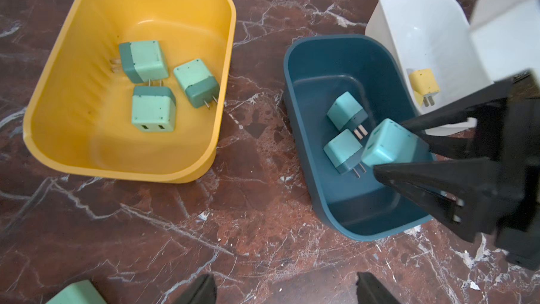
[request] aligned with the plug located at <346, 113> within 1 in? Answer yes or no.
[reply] No.
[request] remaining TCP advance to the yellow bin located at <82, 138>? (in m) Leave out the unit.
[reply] 0.152
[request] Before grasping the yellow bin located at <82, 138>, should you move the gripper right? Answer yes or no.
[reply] No.
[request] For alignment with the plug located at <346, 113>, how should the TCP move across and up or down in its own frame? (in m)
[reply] right 0.085, up 0.029
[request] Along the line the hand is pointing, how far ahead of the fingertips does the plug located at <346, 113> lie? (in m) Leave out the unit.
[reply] 0.214
